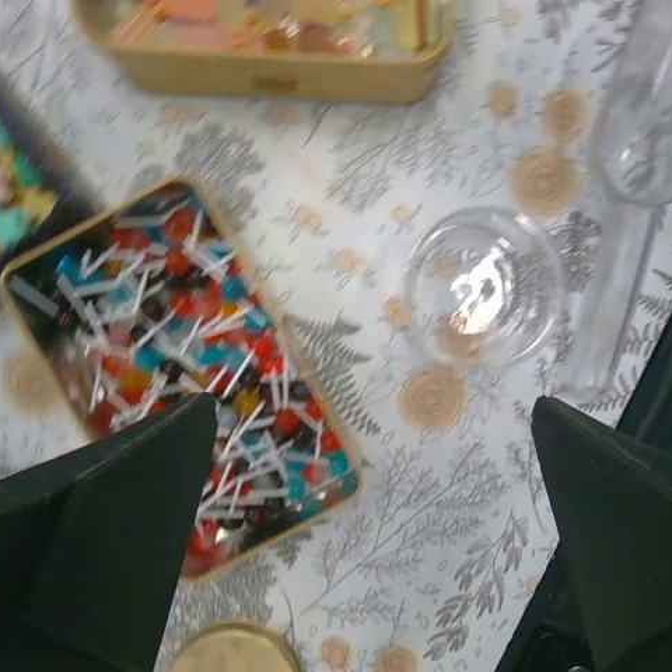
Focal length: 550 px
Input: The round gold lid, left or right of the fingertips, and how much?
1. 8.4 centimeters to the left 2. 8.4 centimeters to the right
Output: 1. 8.4 centimeters to the left
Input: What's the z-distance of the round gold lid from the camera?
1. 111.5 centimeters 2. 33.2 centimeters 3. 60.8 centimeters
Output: 2. 33.2 centimeters
